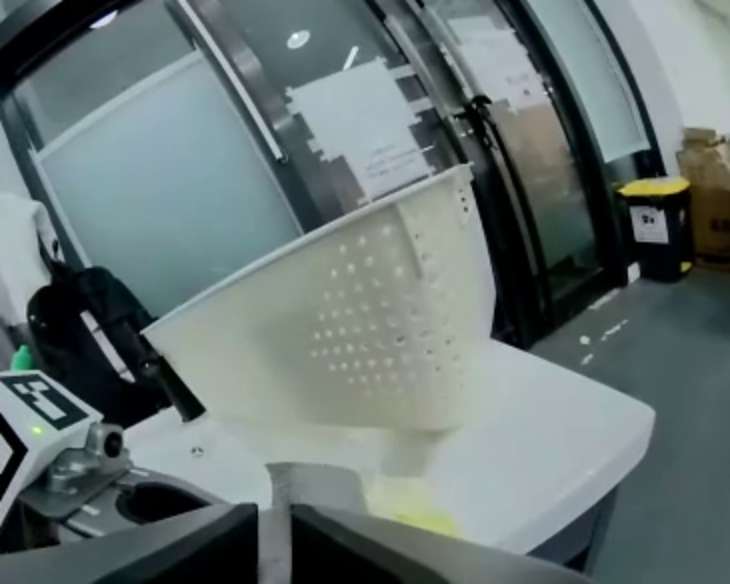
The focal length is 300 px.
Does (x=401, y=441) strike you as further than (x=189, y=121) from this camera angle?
No

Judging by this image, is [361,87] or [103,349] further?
[361,87]

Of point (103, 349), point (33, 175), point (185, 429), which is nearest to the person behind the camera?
point (185, 429)

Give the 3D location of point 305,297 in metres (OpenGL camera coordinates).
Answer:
(-0.035, -0.002, -0.177)

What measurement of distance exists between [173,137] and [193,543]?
1441mm

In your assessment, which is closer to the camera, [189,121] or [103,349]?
[103,349]

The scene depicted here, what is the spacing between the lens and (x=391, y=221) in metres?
0.142

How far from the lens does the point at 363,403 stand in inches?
8.10

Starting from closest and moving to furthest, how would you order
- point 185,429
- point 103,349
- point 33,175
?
point 185,429
point 103,349
point 33,175

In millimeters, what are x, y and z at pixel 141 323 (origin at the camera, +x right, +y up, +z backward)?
(-306, -33, -344)

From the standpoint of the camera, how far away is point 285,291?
18.0 cm

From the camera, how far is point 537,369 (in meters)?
0.219

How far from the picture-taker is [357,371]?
192 mm

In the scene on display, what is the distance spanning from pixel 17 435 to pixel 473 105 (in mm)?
1742

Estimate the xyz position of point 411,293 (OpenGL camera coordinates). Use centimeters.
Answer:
(2.3, 0.0, -15.6)

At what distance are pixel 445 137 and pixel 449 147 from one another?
0.048 meters

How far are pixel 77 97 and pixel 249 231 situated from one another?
1074mm

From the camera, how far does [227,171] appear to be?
114.8cm

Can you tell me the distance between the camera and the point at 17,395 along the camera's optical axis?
9.0 centimetres

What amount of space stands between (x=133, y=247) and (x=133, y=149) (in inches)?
16.85

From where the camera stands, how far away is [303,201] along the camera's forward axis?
3.826ft

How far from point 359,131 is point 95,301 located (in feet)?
3.870

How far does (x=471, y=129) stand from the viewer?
1415 millimetres
